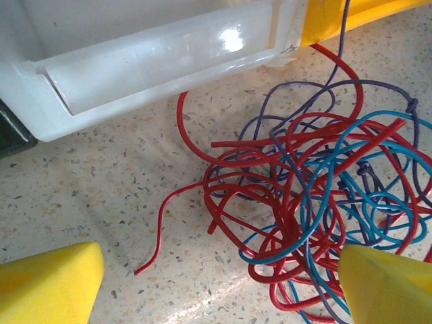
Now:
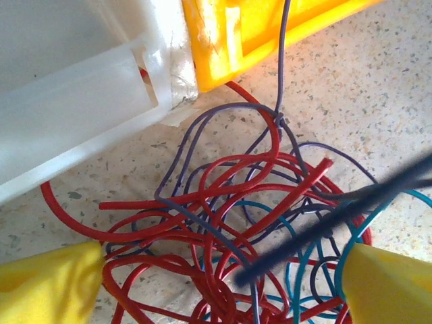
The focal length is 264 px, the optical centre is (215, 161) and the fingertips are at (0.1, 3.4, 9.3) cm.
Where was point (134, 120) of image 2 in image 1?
[253, 56]
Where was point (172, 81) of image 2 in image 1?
[289, 29]
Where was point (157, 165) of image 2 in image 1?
[247, 105]
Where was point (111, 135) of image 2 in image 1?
[233, 65]
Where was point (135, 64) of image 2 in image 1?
[270, 12]
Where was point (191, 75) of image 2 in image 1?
[301, 28]
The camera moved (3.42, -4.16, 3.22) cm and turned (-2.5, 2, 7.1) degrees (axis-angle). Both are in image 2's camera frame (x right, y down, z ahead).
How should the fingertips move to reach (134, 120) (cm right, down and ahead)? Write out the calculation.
Match in image 1: (253, 56)
Lens distortion: small
Without the rotation = (253, 56) rotated by (2.5, -2, -7.1) degrees = (230, 39)
Parallax in x = 230 - 134 = 96 px
Pixels from centre = 230 - 215 = 15 px
Depth = (focal length · move right - pixels from centre · move ahead) / parallax = (264 · 3.42 - 15 · 3.22) / 96 = (902.88 - 48.3) / 96 = 854.58 / 96 = 8.9 cm
Right of the camera = (x - centre x) · depth / focal length = (134 - 215) · 8.9 / 264 = -2.7 cm
Down from the camera = (y - centre y) · depth / focal length = (120 - 161) · 8.9 / 264 = -1.4 cm
From the fingertips = (right, down, depth) - fingertips = (-2.7, -1.4, 8.9) - (0.1, 3.4, 9.3) = (-2.8, -4.8, -0.4) cm
Between the fingers? no
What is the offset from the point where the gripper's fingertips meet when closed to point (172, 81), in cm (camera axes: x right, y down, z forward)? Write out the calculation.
Match in image 1: (289, 29)
Lens distortion: small
Without the rotation = (289, 29) rotated by (2.5, -2, -7.1) degrees = (263, 8)
Parallax in x = 263 - 172 = 91 px
Pixels from centre = 263 - 215 = 48 px
Depth = (focal length · move right - pixels from centre · move ahead) / parallax = (264 · 3.42 - 48 · 3.22) / 91 = (902.88 - 154.56) / 91 = 748.32 / 91 = 8.2 cm
Right of the camera = (x - centre x) · depth / focal length = (172 - 215) · 8.2 / 264 = -1.3 cm
Down from the camera = (y - centre y) · depth / focal length = (81 - 161) · 8.2 / 264 = -2.5 cm
From the fingertips = (right, down, depth) - fingertips = (-1.3, -2.5, 8.2) - (0.1, 3.4, 9.3) = (-1.4, -5.9, -1.1) cm
Between the fingers? no
